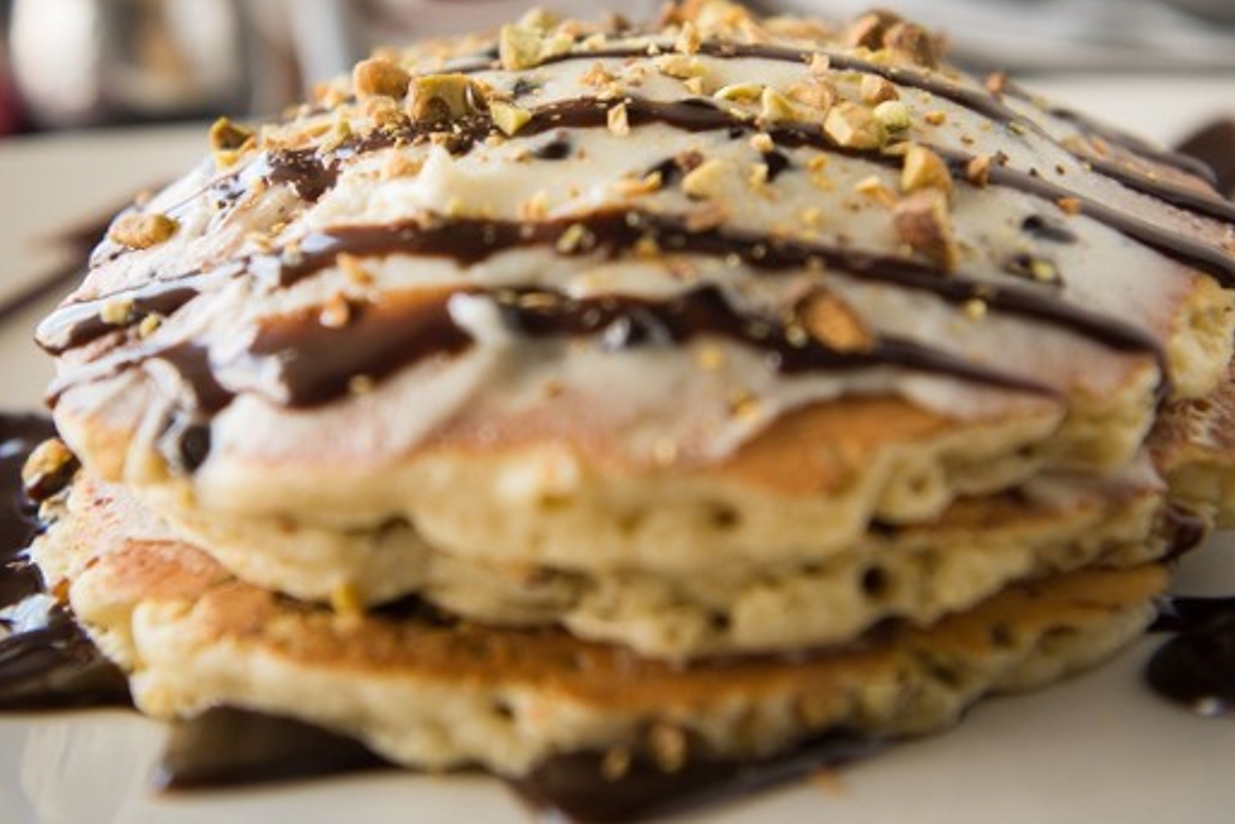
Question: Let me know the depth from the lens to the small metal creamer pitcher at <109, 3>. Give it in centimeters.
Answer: 48.1 centimeters.

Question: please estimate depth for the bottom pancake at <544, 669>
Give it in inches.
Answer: The depth is 11.1 inches.

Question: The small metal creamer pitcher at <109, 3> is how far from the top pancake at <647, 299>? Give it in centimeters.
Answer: 22.5 centimeters

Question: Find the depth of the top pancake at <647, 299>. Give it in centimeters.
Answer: I'd say 28.4 centimeters.

